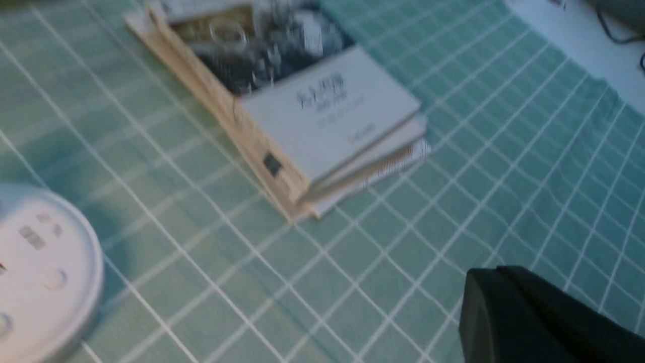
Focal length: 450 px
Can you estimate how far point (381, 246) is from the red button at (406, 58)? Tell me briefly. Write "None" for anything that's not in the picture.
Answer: None
Where in the image do you see a round button, and how far from the camera (in cm)? Write "None" for anything that's not in the picture.
Answer: (56, 279), 32.6 cm
